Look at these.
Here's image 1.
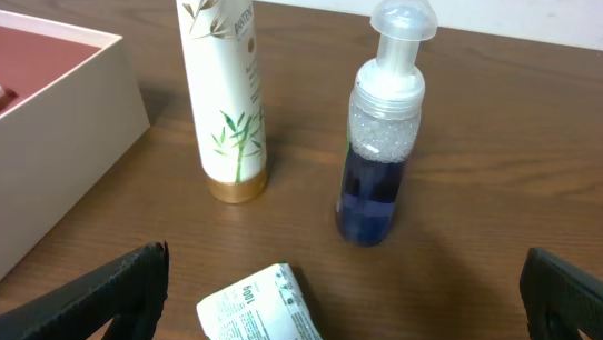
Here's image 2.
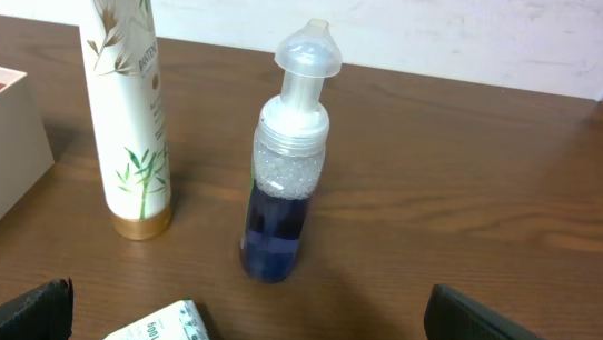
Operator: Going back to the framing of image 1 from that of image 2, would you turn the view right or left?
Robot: left
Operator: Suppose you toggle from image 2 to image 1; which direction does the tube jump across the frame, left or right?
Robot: right
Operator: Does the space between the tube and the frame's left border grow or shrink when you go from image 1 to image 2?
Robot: shrink
